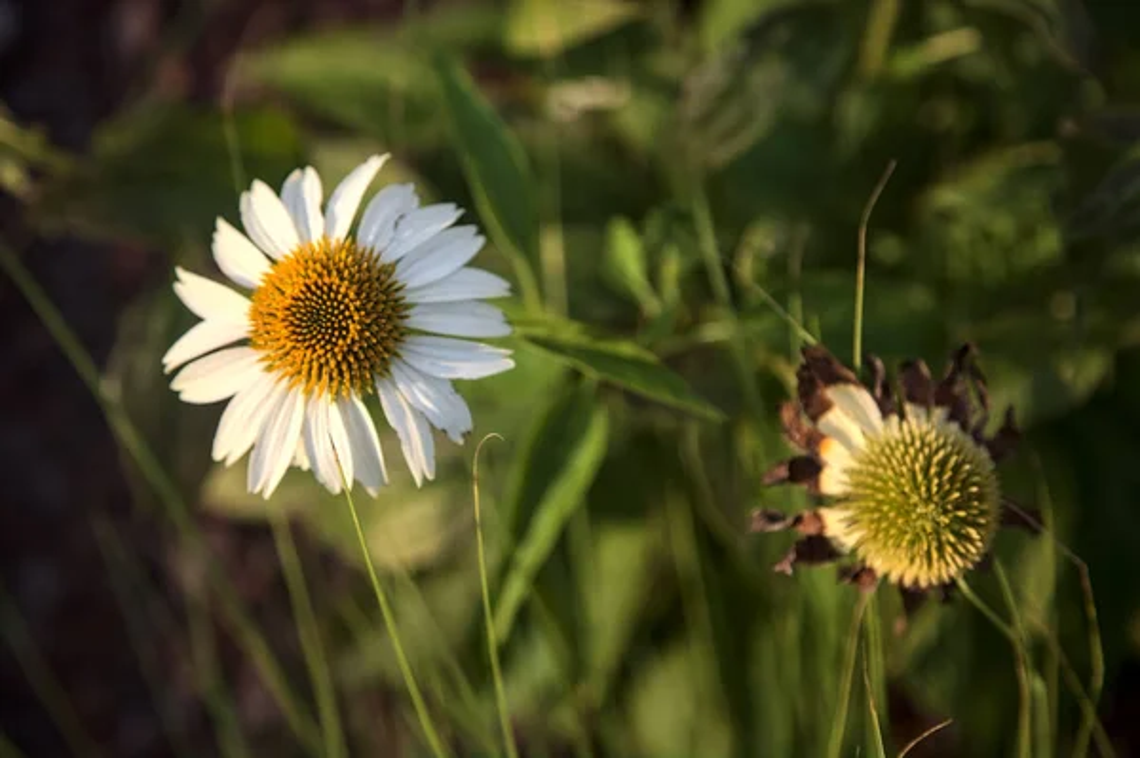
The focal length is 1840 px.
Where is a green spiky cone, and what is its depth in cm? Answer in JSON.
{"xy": [922, 504], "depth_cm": 35.6}
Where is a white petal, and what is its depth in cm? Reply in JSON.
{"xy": [455, 358], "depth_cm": 35.5}
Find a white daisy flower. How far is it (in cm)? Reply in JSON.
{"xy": [337, 331], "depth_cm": 36.7}
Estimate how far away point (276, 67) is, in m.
0.54
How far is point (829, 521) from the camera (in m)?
0.37
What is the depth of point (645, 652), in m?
0.53
